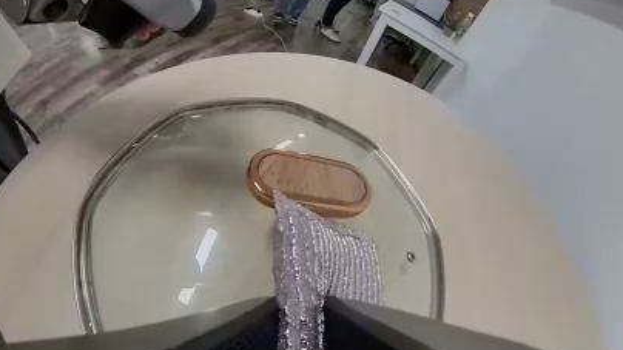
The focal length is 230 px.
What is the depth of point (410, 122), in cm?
38.2
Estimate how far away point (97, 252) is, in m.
0.129
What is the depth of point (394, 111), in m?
0.382
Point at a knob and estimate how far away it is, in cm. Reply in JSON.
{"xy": [307, 182], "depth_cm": 13.0}
